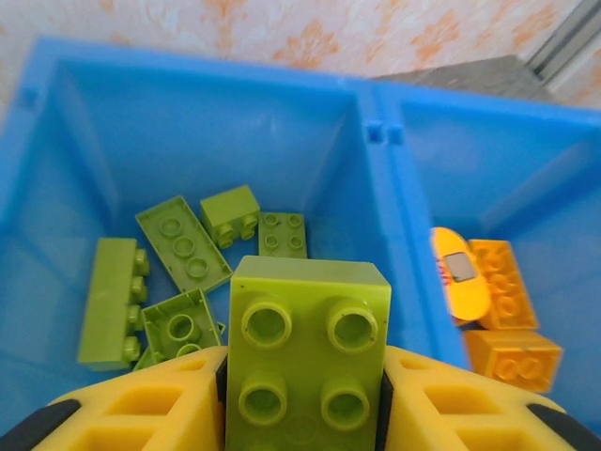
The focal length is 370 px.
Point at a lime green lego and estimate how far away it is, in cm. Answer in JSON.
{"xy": [310, 318], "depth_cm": 7.2}
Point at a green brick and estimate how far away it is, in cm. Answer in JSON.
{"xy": [194, 263], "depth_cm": 22.5}
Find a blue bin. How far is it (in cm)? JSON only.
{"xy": [115, 131], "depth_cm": 18.5}
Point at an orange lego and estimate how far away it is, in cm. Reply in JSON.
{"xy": [520, 359], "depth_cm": 22.0}
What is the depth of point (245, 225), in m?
0.229
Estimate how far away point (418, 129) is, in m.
0.204
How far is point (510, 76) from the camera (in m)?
0.421
